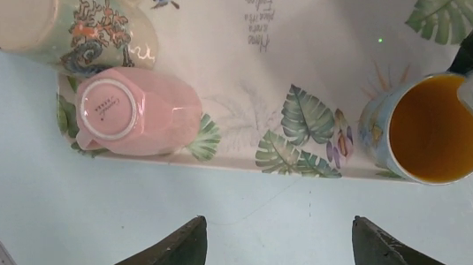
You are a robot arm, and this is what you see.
Input: Approach-axis distance from fingertips to the floral tray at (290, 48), please. Report lengths in millimeters. Leave out the unit.
Output: 260
Input: Determine how far the end effector tips are from the pink mug at (129, 115). Report lengths in millimeters. Leave out the unit.
Output: 183
Input: Say how far the tool tip is from the patterned cream mug at (50, 12). Report lengths in millimeters. Leave out the unit.
Output: 227
Input: L/R offset to the floral tray from the tips, in millimeters? Leave out the unit. Positive means right.
Output: 10
